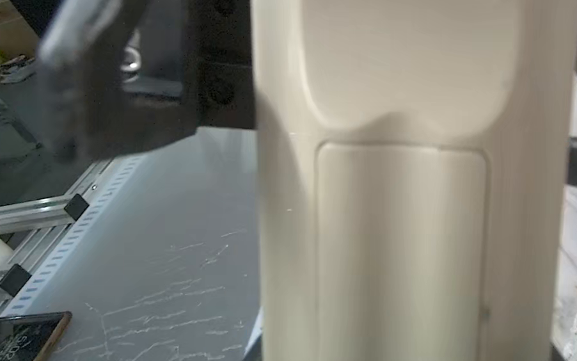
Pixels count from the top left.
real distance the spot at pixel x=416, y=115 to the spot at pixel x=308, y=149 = 17 millimeters.
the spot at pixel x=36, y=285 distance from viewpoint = 687 millimeters.
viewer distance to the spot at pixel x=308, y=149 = 66 millimeters.
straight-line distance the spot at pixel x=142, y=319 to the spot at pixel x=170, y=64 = 472 millimeters.
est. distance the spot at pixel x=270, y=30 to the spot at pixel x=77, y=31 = 25 millimeters.
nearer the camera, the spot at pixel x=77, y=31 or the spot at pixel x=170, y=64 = The spot at pixel x=77, y=31.
